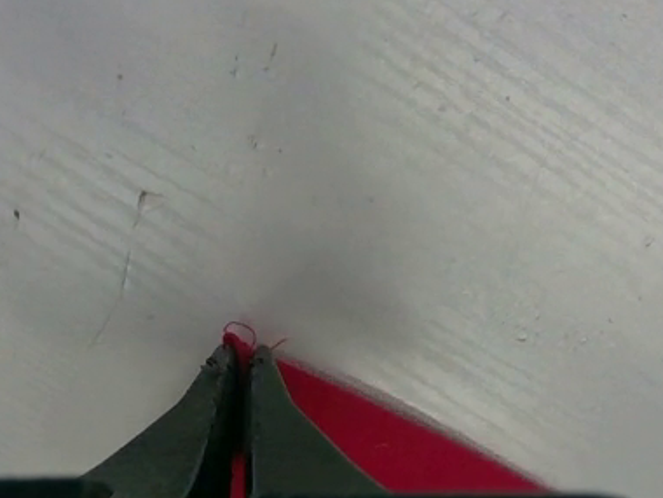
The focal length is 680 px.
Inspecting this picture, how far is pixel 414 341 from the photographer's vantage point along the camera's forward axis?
15.6cm

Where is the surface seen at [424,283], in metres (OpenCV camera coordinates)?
(0.020, 0.008, 0.152)

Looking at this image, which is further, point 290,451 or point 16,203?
point 16,203

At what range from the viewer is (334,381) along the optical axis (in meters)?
0.158

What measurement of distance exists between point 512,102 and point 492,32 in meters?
0.014

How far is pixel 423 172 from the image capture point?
0.145 metres

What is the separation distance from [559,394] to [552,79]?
70 millimetres

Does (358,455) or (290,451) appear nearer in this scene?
(290,451)

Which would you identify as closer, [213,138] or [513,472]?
[213,138]

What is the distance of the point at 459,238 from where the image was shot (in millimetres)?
149

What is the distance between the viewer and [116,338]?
6.09 inches

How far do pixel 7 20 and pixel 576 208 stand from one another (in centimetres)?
12.3

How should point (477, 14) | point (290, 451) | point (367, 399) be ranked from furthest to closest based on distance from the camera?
point (367, 399) > point (477, 14) > point (290, 451)

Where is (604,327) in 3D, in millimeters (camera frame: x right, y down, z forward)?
(60, 18, 155)

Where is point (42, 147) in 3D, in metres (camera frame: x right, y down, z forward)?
(-0.062, -0.022, 0.142)

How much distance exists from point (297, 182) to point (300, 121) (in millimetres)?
13

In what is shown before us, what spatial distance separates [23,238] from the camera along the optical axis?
0.148 m

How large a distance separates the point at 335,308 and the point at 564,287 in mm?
50

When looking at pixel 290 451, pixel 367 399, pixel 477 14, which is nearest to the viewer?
pixel 290 451

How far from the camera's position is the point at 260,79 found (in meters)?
0.139

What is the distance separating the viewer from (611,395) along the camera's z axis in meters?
0.160

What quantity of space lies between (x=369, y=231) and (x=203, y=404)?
0.057 metres

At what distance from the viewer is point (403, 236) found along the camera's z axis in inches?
5.86
